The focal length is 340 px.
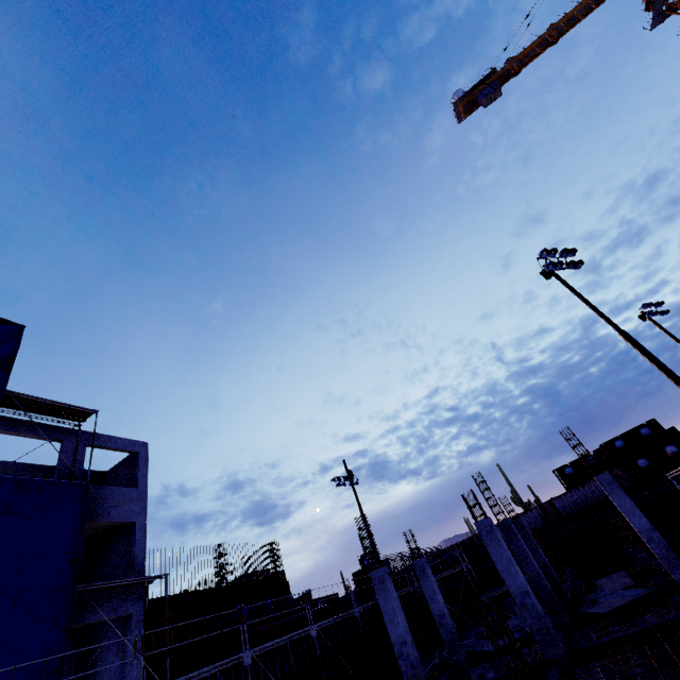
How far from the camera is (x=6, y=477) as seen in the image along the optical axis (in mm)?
13383

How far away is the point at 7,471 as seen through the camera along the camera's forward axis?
18.2 m

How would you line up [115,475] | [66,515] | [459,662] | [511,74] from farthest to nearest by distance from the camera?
[511,74], [115,475], [459,662], [66,515]

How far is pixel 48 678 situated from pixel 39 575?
10.4 ft

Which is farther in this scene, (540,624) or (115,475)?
(115,475)

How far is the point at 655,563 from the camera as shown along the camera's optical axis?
17.0 metres

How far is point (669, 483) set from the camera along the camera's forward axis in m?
31.7

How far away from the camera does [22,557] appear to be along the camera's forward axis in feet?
40.9

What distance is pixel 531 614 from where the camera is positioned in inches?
447

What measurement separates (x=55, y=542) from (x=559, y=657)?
60.5ft

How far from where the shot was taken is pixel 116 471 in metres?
21.7

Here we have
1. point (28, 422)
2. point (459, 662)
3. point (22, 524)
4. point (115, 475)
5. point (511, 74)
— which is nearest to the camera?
point (22, 524)

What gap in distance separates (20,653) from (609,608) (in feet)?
69.4

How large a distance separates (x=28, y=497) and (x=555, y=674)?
19.1m

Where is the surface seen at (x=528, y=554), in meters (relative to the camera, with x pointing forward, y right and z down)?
(15.88, 8.81, 10.00)

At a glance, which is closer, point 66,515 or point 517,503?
point 66,515

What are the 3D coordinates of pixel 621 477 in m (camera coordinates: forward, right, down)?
(35.41, 29.27, 14.33)

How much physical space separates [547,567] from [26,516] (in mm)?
25237

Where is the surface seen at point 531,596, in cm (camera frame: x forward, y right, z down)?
(1152, 650, 869)

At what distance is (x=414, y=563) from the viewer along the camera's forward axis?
18.2m

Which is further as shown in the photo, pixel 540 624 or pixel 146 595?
pixel 146 595

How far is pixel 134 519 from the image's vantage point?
18.1 metres

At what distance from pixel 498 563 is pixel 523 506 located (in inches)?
1710
